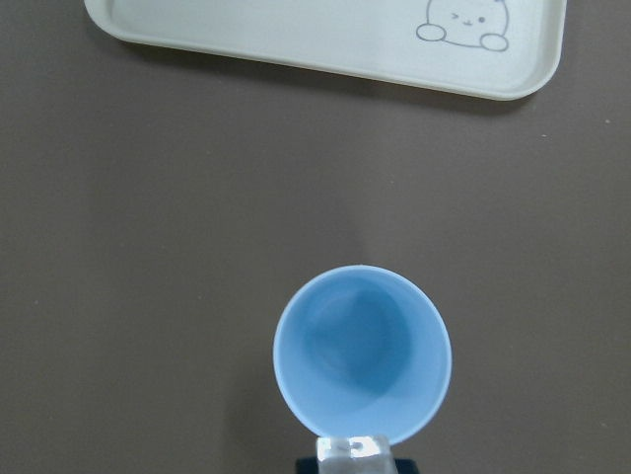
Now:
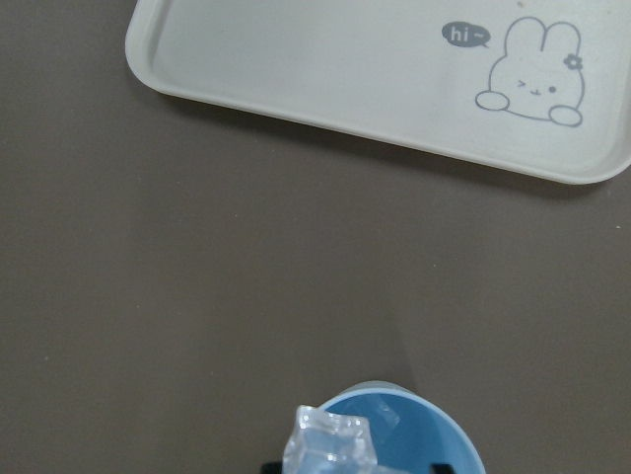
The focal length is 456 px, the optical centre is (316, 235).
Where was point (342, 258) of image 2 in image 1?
[309, 182]
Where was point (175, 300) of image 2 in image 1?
[157, 234]
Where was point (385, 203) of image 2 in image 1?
[344, 130]
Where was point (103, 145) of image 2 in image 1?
[69, 95]
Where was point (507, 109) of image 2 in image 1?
[444, 39]
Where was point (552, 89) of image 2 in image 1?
[481, 19]
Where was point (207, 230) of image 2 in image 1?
[181, 167]
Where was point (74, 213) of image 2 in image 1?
[47, 162]
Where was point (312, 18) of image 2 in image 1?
out of view
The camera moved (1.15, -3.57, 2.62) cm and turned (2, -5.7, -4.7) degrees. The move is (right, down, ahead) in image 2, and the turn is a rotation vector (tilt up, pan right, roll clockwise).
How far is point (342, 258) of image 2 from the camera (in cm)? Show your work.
In image 1: (309, 182)
Lens distortion: small
Without the rotation = (309, 182) rotated by (-2, 5.7, 4.7) degrees = (358, 199)
Parallax in y = 199 - 258 = -59 px
Pixels from centre = 199 - 235 = -36 px
Depth = (focal length * move down - pixels from centre * move ahead) / parallax = (456 * (-3.57) - (-36) * 2.62) / (-59) = (-1627.92 - (-94.32)) / (-59) = -1533.6 / (-59) = 26.0 cm
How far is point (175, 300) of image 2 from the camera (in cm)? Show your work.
In image 1: (157, 234)
Lens distortion: small
Without the rotation = (157, 234) rotated by (-2, 5.7, 4.7) degrees = (206, 239)
Parallax in y = 239 - 300 = -61 px
Pixels from centre = 239 - 235 = 4 px
Depth = (focal length * move down - pixels from centre * move ahead) / parallax = (456 * (-3.57) - 4 * 2.62) / (-61) = (-1627.92 - 10.48) / (-61) = -1638.4 / (-61) = 26.9 cm
